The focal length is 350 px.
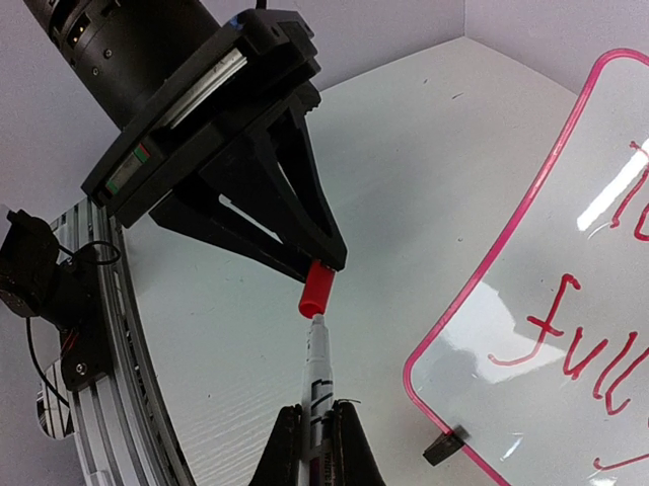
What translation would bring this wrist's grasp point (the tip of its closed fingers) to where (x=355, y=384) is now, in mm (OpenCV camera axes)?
(31, 64, 179)

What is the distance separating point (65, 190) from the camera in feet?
1.399

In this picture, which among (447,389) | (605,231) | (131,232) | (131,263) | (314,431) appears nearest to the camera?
(314,431)

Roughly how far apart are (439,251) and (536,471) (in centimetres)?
21.7

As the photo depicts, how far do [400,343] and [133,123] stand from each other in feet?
0.848

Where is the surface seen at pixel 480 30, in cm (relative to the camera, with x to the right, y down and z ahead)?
(32.1, -42.5, 55.3)

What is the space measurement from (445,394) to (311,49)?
0.725 ft

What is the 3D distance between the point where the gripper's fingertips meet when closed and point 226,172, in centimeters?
8.2

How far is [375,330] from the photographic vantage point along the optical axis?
0.295m

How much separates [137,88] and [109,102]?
17mm

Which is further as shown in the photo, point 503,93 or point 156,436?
point 503,93

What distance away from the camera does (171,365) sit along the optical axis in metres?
0.313

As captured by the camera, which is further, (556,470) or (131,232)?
(131,232)

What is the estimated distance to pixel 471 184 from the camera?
14.29 inches

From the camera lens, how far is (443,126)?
42.5 cm

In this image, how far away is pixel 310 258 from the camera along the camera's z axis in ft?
0.503

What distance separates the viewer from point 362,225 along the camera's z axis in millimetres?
360

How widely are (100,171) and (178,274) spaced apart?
279mm

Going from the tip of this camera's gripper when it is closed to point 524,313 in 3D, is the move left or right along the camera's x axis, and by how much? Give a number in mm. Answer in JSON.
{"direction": "right", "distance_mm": 124}

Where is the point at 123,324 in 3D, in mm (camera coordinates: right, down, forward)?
(-221, 91, 346)

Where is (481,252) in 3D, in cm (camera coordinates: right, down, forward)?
(15.8, 0.8, 31.4)

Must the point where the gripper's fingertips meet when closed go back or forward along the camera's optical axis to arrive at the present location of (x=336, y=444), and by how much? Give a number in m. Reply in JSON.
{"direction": "back", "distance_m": 0.020}

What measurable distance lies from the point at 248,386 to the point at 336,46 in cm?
49.4

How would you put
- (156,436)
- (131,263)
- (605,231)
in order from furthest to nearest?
(131,263), (156,436), (605,231)

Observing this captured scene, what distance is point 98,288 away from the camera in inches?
14.55

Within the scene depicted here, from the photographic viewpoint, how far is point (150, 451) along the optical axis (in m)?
0.257

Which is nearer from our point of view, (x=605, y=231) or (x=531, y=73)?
(x=605, y=231)
